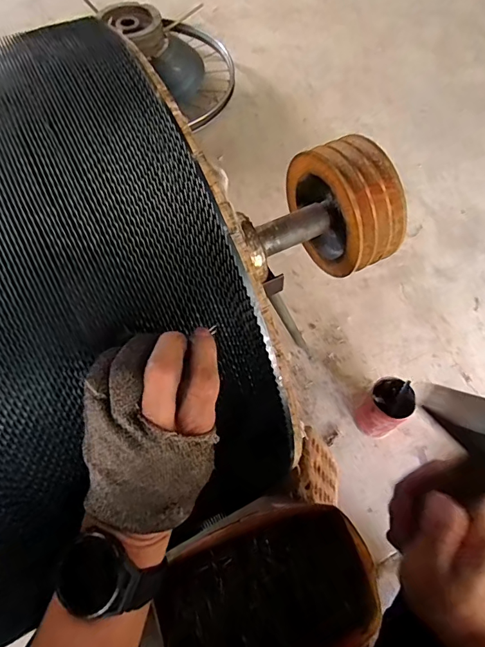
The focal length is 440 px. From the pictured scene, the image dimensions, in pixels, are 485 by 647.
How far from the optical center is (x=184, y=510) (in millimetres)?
279

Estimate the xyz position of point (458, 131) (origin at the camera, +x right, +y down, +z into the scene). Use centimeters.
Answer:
(70.9, -62.7, 140.9)

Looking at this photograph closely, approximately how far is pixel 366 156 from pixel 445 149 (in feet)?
3.002

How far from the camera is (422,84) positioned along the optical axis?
1.493 meters

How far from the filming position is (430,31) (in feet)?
5.292

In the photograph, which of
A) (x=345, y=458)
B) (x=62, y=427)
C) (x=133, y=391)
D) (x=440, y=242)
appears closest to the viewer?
(x=133, y=391)

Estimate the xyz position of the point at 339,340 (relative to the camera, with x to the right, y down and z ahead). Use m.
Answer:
(0.226, 0.040, 1.010)

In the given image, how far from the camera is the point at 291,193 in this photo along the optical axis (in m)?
0.720

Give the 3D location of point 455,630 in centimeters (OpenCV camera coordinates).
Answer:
(14.5, 20.9, 29.4)

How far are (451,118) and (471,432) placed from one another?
1.573 metres

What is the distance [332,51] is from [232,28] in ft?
1.265

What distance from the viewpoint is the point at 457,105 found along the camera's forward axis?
148.1 cm

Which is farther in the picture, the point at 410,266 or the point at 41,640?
the point at 410,266

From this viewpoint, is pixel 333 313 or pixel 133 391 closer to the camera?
pixel 133 391

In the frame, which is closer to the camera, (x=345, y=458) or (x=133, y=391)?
(x=133, y=391)

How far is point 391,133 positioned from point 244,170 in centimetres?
49.0

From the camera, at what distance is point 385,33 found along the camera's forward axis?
1.650m

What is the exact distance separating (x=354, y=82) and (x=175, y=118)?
1.386m

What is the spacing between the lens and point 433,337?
1018mm

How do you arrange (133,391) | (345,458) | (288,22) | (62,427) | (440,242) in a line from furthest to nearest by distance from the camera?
(288,22), (440,242), (345,458), (62,427), (133,391)

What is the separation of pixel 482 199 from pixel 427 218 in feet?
0.628

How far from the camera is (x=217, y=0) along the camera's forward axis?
5.584 ft

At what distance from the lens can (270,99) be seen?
1443 millimetres
